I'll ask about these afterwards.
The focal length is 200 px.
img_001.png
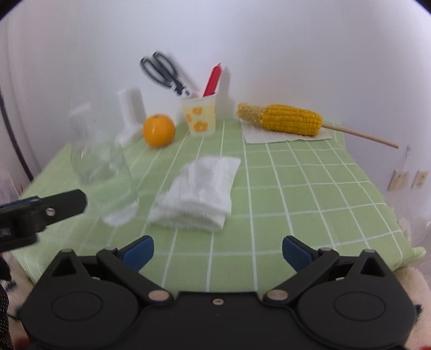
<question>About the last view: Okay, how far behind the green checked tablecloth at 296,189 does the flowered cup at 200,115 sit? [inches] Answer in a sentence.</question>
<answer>The flowered cup at 200,115 is 5 inches farther back.</answer>
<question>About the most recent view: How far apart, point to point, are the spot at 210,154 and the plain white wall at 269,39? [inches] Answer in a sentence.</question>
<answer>It comes to 10 inches.</answer>
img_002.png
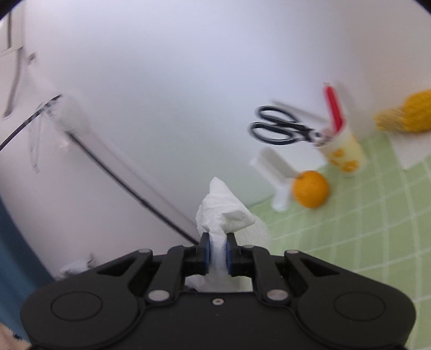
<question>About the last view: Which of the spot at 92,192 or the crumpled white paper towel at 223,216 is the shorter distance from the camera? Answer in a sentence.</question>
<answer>It's the crumpled white paper towel at 223,216.</answer>
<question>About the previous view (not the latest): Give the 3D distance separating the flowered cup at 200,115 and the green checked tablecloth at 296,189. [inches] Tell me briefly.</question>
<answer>Straight line: 8 inches.</answer>
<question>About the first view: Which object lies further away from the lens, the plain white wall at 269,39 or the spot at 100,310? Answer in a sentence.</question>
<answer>The plain white wall at 269,39 lies farther out.</answer>
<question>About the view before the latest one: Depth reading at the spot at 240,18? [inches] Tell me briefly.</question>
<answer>12 inches from the camera.</answer>
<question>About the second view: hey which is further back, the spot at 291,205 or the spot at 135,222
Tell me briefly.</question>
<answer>The spot at 135,222, by depth.</answer>
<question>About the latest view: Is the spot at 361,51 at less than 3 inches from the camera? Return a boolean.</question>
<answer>False</answer>
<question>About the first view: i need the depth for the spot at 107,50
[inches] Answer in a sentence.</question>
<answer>I'd say 14 inches.</answer>
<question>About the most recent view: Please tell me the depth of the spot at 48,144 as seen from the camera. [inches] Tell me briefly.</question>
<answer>Looks like 25 inches.</answer>
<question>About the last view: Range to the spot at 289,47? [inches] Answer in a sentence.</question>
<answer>I'd estimate 10 inches.</answer>
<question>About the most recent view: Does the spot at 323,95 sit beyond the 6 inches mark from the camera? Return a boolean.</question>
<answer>True</answer>
